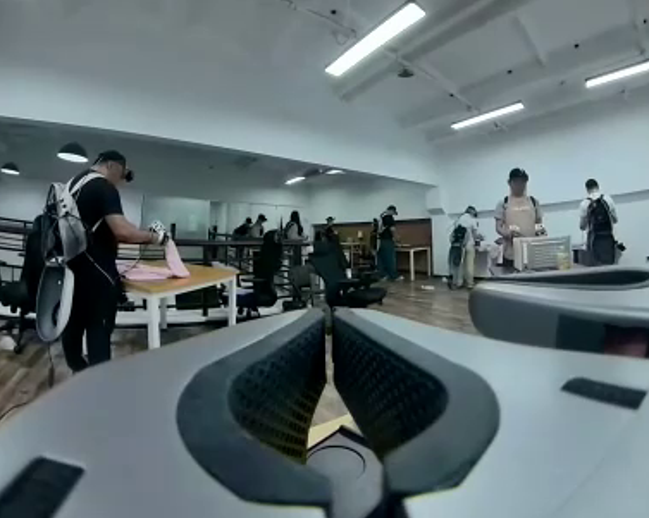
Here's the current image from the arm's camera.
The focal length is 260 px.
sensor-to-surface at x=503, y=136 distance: 425 cm
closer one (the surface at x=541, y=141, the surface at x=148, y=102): the surface at x=148, y=102
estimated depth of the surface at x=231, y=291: 234 cm
